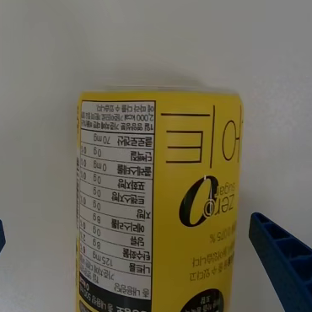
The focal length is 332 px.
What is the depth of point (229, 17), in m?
0.15
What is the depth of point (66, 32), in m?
0.16
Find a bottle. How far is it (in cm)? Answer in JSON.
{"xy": [155, 239], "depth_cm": 10.6}
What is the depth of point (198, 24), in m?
0.15
